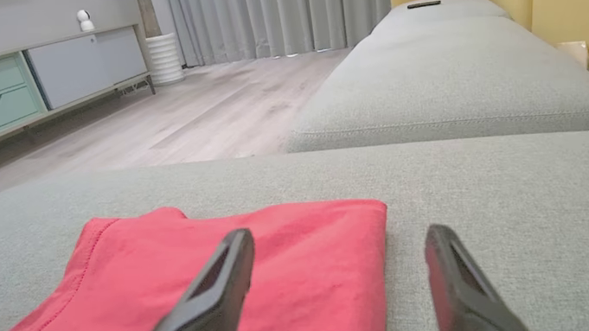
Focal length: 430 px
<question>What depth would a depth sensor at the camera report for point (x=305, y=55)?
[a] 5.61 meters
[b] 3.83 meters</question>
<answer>b</answer>
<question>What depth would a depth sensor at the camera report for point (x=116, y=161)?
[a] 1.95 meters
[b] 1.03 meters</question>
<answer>a</answer>
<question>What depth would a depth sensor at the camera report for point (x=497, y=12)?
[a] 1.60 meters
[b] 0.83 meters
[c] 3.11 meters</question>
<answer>a</answer>
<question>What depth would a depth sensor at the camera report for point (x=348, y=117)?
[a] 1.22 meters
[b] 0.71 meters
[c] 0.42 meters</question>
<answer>b</answer>
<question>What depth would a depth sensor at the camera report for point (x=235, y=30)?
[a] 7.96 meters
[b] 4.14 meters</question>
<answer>b</answer>
